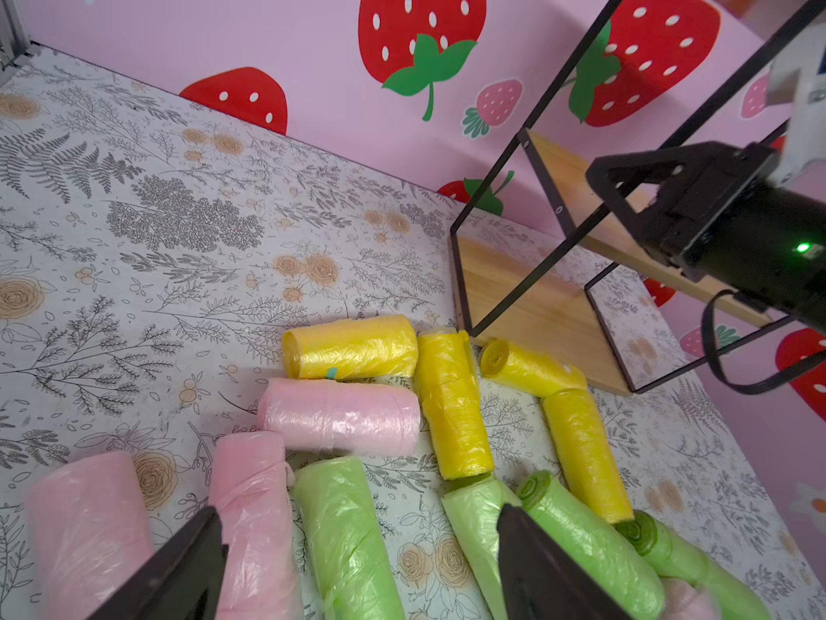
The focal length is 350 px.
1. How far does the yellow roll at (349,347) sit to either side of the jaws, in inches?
0.6 in to the left, approximately.
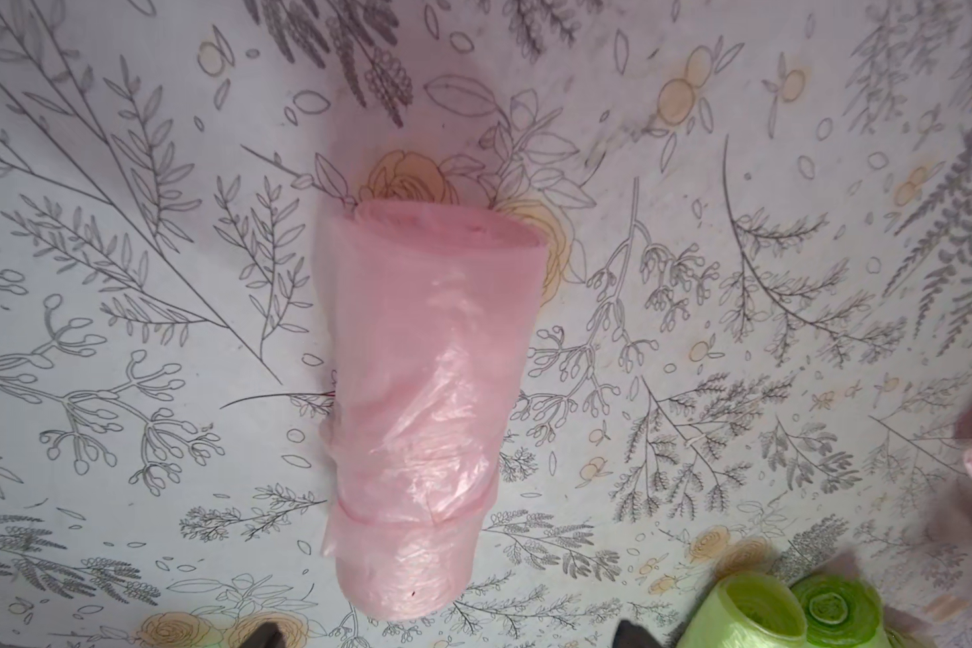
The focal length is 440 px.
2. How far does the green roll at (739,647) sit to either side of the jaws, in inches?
6.8 in to the right, approximately.
